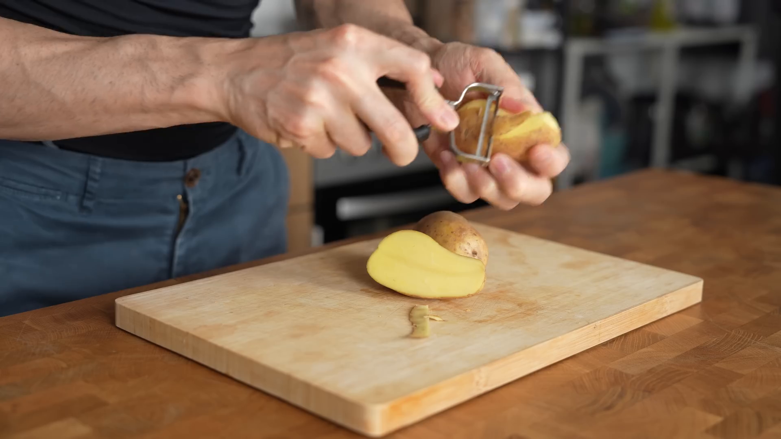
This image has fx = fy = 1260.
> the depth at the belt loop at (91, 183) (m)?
Around 1.117 meters.
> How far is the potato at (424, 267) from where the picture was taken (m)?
Around 0.990 meters.
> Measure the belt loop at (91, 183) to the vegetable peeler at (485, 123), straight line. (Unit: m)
Around 0.361 meters.
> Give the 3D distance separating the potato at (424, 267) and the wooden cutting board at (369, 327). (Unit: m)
Around 0.090 meters.
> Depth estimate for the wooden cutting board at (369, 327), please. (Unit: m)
Around 0.922 meters.
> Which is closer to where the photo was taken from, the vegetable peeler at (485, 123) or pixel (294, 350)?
Pixel (294, 350).
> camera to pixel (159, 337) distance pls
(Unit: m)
Around 0.923 meters.
